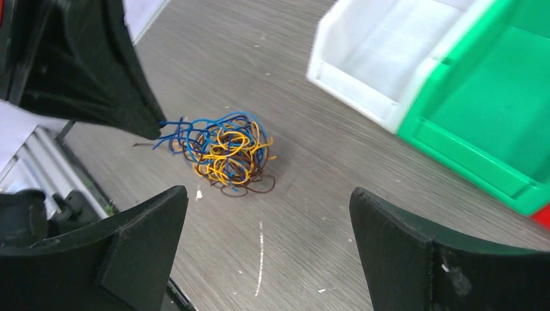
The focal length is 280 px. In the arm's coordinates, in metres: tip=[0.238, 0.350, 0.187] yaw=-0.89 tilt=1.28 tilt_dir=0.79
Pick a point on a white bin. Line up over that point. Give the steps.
White bin: pixel (384, 39)
Going straight down, the gripper lands at: (326, 232)
Error right in the image ~ 0.092 m
Error up in the image ~ 0.223 m
Image right, in the arm's axes = (cos(yaw), sin(yaw)) = (cos(-0.89), sin(-0.89)) = (0.629, -0.777)
Image up, in the arm's axes = (-sin(yaw), cos(yaw)) = (0.777, 0.629)
Move = error right * image right + error up * image up = 0.092 * (0.629, -0.777) + 0.223 * (0.777, 0.629) = (0.231, 0.069) m
Goal = tip + move = (0.238, 0.350) + (0.231, 0.069) = (0.469, 0.419) m
Distance to move = sqrt(0.231**2 + 0.069**2) = 0.241 m
Lined up before the move (within 0.02 m)? 0.241 >= 0.02, so no
